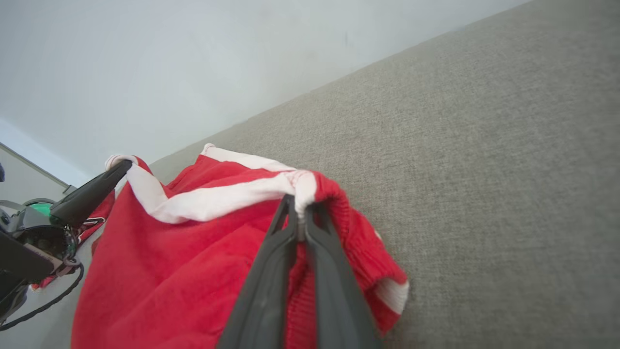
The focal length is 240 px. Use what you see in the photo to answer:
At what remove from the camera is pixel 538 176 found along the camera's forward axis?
10.0cm

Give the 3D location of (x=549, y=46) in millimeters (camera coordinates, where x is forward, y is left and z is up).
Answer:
(143, -154, 95)

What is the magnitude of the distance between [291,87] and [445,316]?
0.480 metres

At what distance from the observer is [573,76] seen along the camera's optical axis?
4.75 inches

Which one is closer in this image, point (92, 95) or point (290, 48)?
point (290, 48)

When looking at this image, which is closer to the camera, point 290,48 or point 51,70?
point 290,48

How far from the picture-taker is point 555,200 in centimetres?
9.1

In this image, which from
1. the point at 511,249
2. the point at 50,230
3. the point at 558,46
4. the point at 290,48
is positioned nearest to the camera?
the point at 511,249

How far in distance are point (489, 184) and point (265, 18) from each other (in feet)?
1.447

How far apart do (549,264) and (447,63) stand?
0.167 m

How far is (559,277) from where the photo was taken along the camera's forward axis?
0.255 ft

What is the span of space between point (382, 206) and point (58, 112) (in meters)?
1.018

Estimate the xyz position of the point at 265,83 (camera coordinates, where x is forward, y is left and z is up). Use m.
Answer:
(0.486, 0.094, 0.225)

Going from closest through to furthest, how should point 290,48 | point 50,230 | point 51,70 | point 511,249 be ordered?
point 511,249 → point 50,230 → point 290,48 → point 51,70

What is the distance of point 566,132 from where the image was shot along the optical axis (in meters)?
0.105

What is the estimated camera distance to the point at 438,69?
185 mm

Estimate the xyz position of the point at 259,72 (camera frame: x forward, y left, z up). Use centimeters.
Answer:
(47.1, 10.2, 24.0)

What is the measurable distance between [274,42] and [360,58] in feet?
0.516

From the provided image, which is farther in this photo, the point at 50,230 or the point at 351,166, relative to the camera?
the point at 50,230

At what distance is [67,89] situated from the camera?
61.0 cm

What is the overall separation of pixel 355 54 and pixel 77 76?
691 mm

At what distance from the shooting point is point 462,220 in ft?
0.344

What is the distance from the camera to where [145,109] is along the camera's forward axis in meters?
0.607
